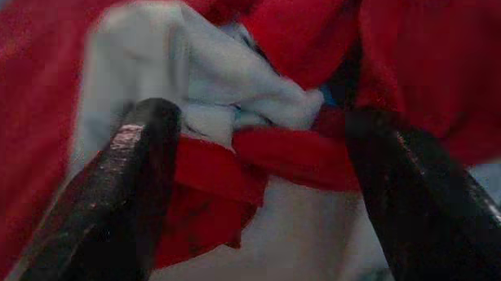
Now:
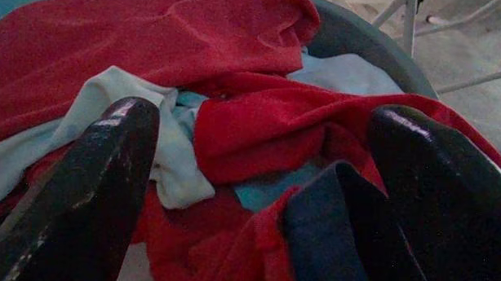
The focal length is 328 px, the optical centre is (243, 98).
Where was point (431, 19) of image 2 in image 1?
out of view
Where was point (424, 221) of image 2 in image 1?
on the gripper
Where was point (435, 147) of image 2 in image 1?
on the gripper
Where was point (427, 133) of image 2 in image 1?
on the gripper
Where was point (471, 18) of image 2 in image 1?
out of view
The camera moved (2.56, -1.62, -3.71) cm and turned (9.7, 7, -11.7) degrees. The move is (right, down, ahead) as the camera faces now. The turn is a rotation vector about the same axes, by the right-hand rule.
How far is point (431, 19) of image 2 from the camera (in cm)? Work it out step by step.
In image 1: out of view, so can't triangulate
Depth by eye ≈ 115.4 cm
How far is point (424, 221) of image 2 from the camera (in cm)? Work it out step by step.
In image 1: it moves with the camera, so can't triangulate
Depth by eye ≈ 7.2 cm
